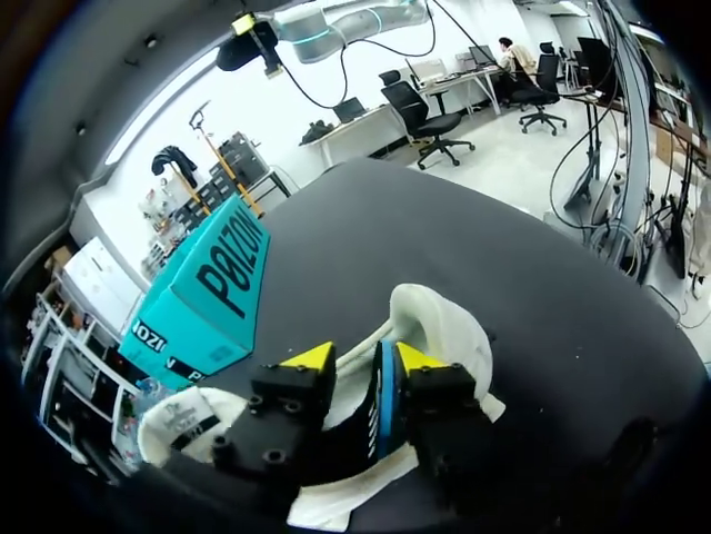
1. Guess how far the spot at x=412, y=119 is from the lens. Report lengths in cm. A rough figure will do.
194 cm
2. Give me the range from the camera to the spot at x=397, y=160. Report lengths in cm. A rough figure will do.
273 cm
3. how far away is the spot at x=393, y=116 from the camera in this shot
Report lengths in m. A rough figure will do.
2.81 m
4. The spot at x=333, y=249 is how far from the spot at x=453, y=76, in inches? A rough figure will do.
141 in
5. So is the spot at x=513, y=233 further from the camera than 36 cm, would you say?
No
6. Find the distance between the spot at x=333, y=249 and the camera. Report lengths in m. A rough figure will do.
0.40 m
